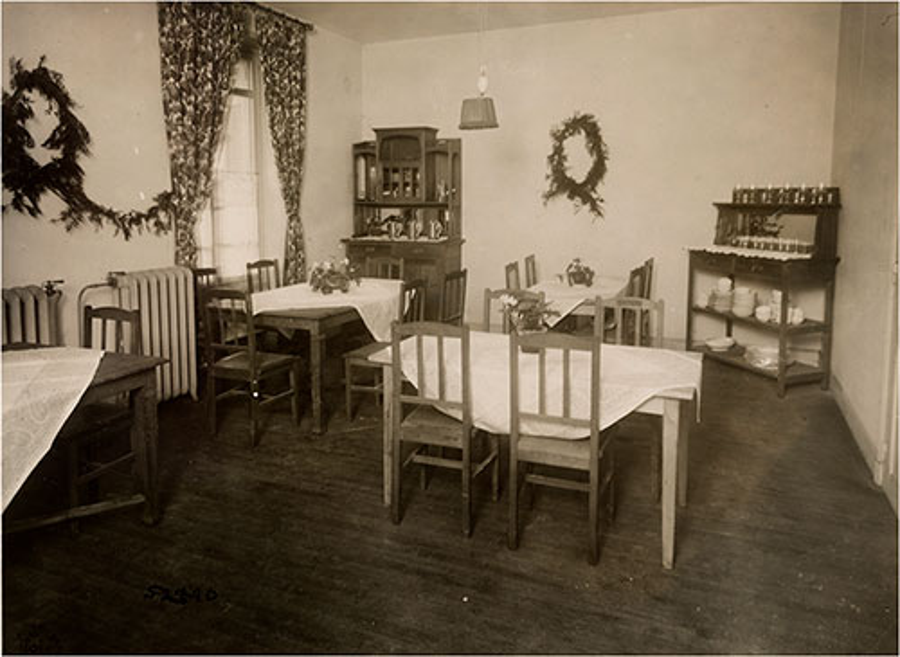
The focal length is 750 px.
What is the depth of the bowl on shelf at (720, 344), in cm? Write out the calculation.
Edge pixels: (705, 345), (735, 341)
True size ~ 26.8 cm
Size in the image = sqrt((735 - 705)**2 + (345 - 341)**2) = 30 px
Depth = focal length * true size / size in the image = 750 * 26.8 / 30 = 670.0 cm
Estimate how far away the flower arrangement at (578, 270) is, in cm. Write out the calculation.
Edge pixels: (565, 273), (595, 273)
True size ~ 23.8 cm
Size in the image = 595 - 565 = 30 px
Depth = focal length * true size / size in the image = 750 * 23.8 / 30 = 595.0 cm
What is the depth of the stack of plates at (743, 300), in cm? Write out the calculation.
Edge pixels: (743, 287), (743, 317)
True size ~ 26.1 cm
Size in the image = 317 - 287 = 30 px
Depth = focal length * true size / size in the image = 750 * 26.1 / 30 = 652.5 cm
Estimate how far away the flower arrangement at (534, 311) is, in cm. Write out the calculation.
Edge pixels: (503, 311), (558, 311)
True size ~ 25.6 cm
Size in the image = 558 - 503 = 55 px
Depth = focal length * true size / size in the image = 750 * 25.6 / 55 = 349.1 cm
